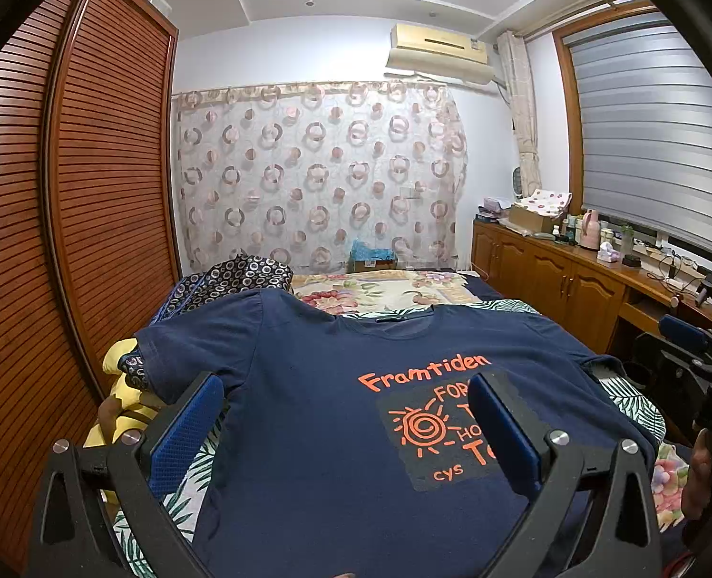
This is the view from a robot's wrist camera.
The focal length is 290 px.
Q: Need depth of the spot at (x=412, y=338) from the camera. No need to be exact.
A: 0.46 meters
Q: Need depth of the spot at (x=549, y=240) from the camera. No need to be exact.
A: 1.53 meters
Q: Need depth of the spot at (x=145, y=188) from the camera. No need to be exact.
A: 0.89 meters
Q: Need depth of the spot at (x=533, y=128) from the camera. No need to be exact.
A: 1.70 meters
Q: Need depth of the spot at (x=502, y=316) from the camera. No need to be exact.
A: 0.50 meters
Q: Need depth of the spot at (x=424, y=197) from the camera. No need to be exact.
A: 2.15 meters
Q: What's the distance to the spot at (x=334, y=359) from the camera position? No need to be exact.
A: 0.40 meters
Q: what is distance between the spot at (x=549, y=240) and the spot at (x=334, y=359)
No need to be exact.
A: 1.72 meters
